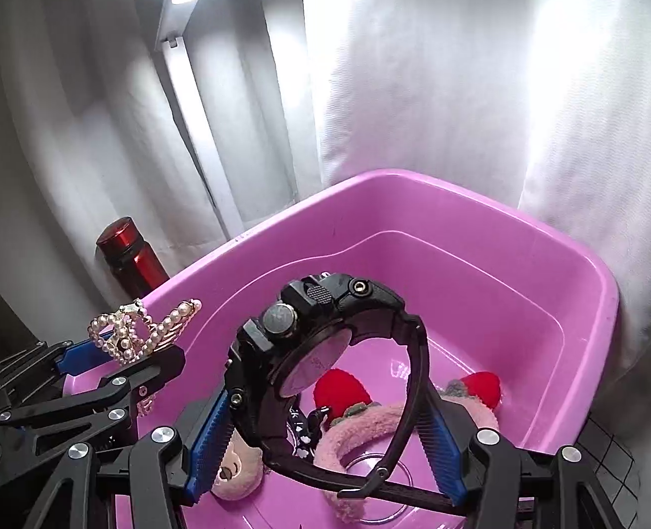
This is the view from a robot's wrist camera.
| estimated depth of the plush clip at column 236, row 467 | 228 mm. |
| estimated depth of point column 332, row 438 | 225 mm. |
| estimated depth of point column 147, row 373 | 127 mm. |
| estimated depth of point column 412, row 265 | 323 mm. |
| estimated depth of point column 554, row 374 | 165 mm. |
| estimated depth of point column 534, row 289 | 211 mm. |
